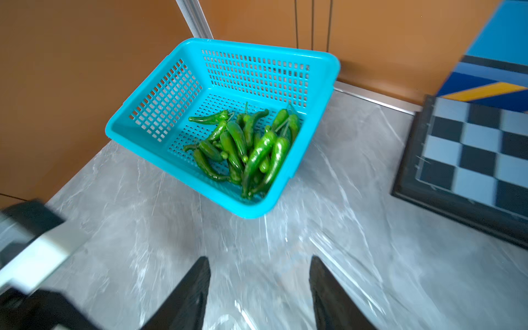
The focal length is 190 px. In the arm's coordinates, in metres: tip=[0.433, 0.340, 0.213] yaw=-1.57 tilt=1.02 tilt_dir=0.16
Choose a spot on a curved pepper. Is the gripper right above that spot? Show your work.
Curved pepper: at (211, 119)
Spot straight below the gripper: (292, 275)
Offset right in the picture ≈ -0.150 m
Offset up in the picture ≈ 0.273 m
Picture right, in the arm's axes = (cos(yaw), sin(yaw)) = (cos(-1.57), sin(-1.57)) = (0.001, -1.000)
Picture up, in the arm's axes = (-sin(yaw), cos(yaw)) = (1.000, 0.001)
Move = offset right · picture right + offset up · picture up = -0.150 · (0.001, -1.000) + 0.273 · (1.000, 0.001) = (0.273, 0.150) m
New position = tip + move = (0.433, 0.340) + (0.273, 0.150) = (0.706, 0.490) m
Length of the move = √(0.273² + 0.150²) = 0.311 m
Lined up (within 0.02 m)? 0.311 ≥ 0.02, so no
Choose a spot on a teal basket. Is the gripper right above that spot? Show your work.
Teal basket: at (211, 76)
Spot straight below the gripper: (292, 275)
Offset right in the picture ≈ -0.159 m
Offset up in the picture ≈ 0.390 m
Picture right, in the arm's axes = (cos(yaw), sin(yaw)) = (cos(-1.57), sin(-1.57)) = (0.001, -1.000)
Picture up, in the arm's axes = (-sin(yaw), cos(yaw)) = (1.000, 0.001)
Move = offset right · picture right + offset up · picture up = -0.159 · (0.001, -1.000) + 0.390 · (1.000, 0.001) = (0.390, 0.159) m
New position = tip + move = (0.433, 0.340) + (0.390, 0.159) = (0.823, 0.499) m
Length of the move = √(0.390² + 0.159²) = 0.421 m
Lined up (within 0.02 m)? 0.421 ≥ 0.02, so no
